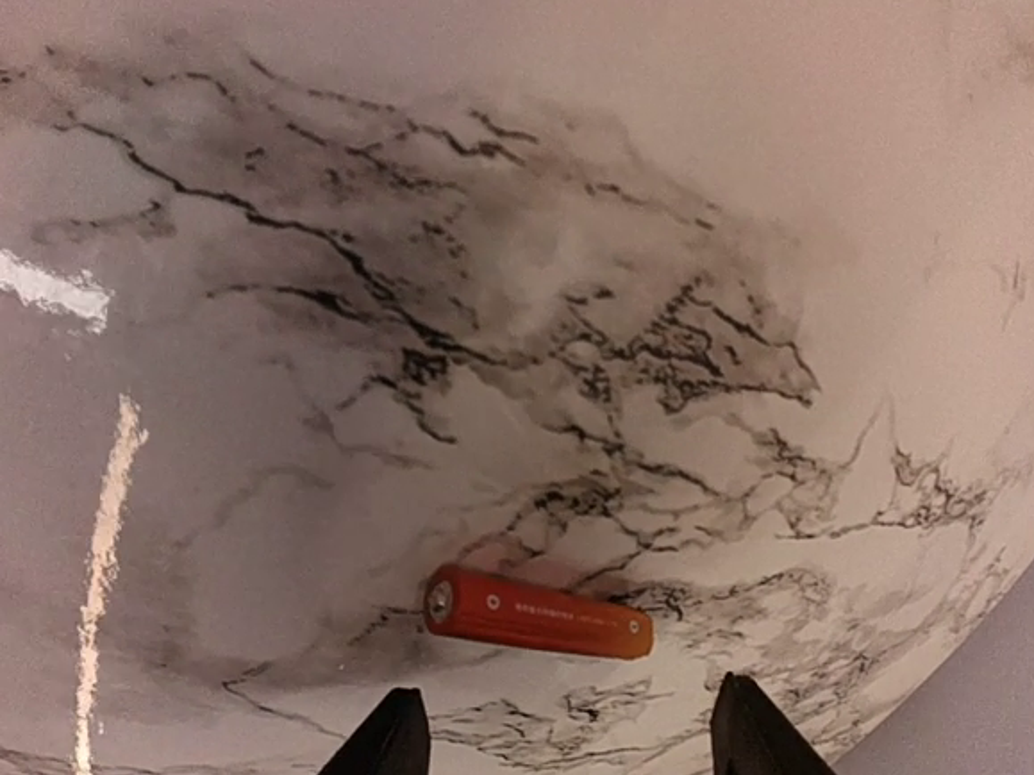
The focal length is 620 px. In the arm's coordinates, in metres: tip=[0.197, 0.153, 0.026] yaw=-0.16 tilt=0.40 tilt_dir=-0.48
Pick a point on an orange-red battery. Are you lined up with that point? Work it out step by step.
Orange-red battery: at (470, 604)
Going straight down, the gripper lands at: (536, 637)
Error right in the picture ≈ -0.012 m
Error up in the picture ≈ 0.023 m
Picture right, in the arm's axes = (cos(yaw), sin(yaw)) = (cos(-0.16), sin(-0.16)) = (0.987, -0.159)
Picture up, in the arm's axes = (-sin(yaw), cos(yaw)) = (0.159, 0.987)
Move = error right · picture right + error up · picture up = -0.012 · (0.987, -0.159) + 0.023 · (0.159, 0.987) = (-0.008, 0.025) m
New position = tip + move = (0.197, 0.153) + (-0.008, 0.025) = (0.189, 0.178) m
Distance to move = √((-0.008)² + 0.025²) = 0.026 m
Lined up (within 0.02 m)? 0.026 ≥ 0.02, so no
